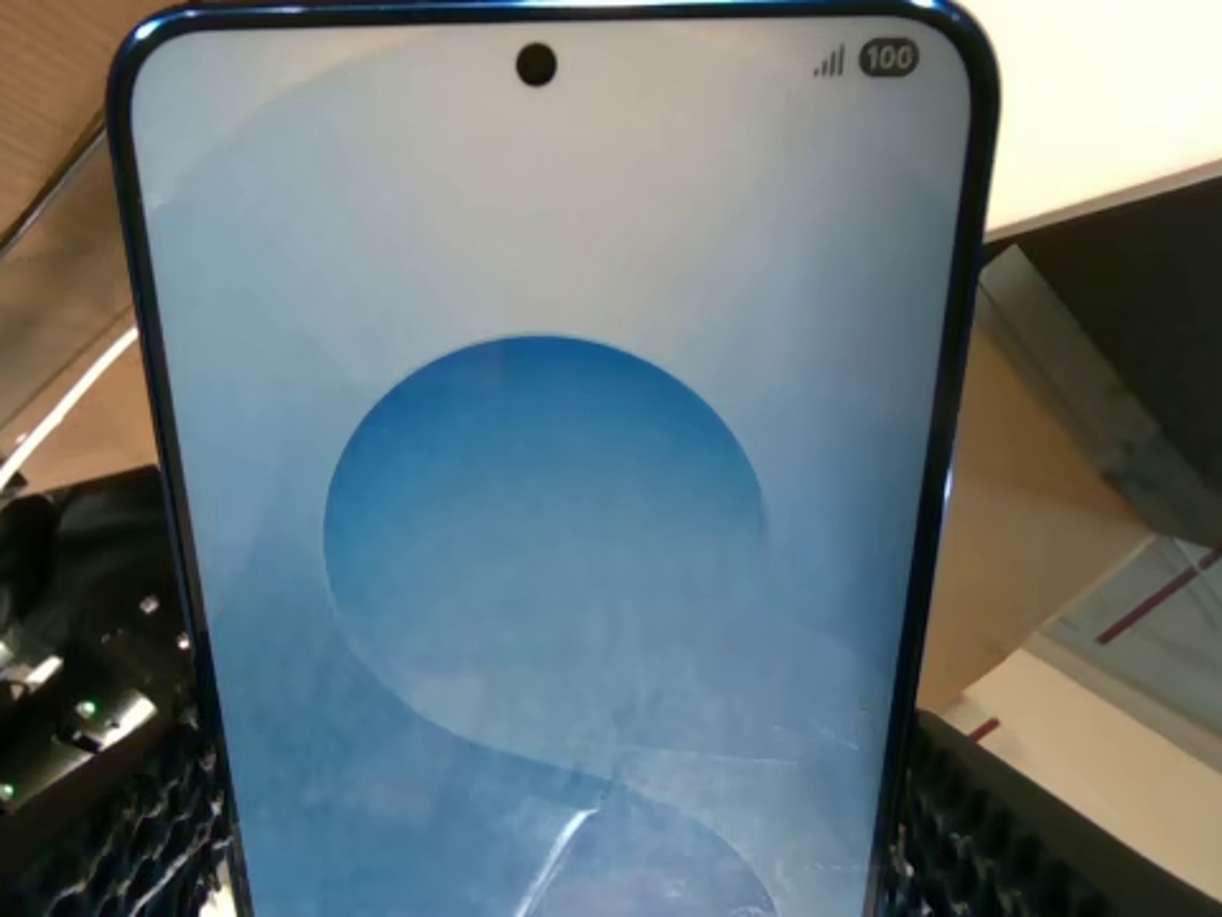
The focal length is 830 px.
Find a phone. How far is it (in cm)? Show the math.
Position in the image: (553, 245)
Edge pixels: (164, 459), (948, 459)
Apparent size = 948 − 164 = 784 px
Real size ≈ 7.4 cm
Depth = focal length × real size / apparent size = 830 × 7.4 / 784 = 7.8 cm
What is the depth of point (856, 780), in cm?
8.7
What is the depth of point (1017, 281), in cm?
88.7
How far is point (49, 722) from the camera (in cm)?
38.4
